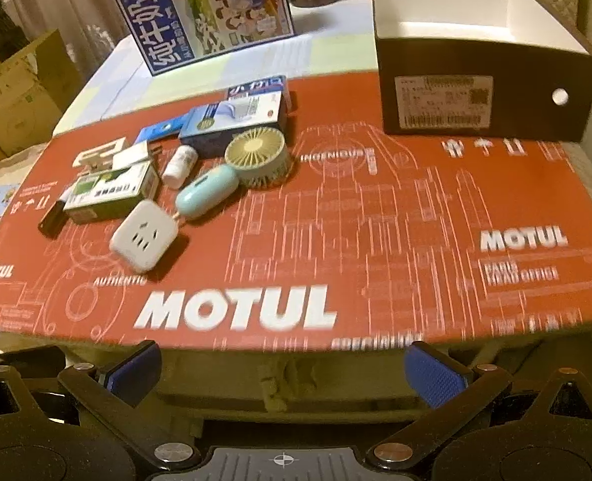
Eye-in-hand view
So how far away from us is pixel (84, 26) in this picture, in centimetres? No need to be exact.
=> 148 cm
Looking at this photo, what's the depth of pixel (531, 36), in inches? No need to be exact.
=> 17 in
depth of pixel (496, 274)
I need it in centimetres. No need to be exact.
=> 27 cm
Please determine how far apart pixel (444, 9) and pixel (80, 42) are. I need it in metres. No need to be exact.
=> 1.84 m
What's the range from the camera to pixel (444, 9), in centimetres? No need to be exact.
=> 53 cm
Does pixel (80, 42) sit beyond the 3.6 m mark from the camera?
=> no
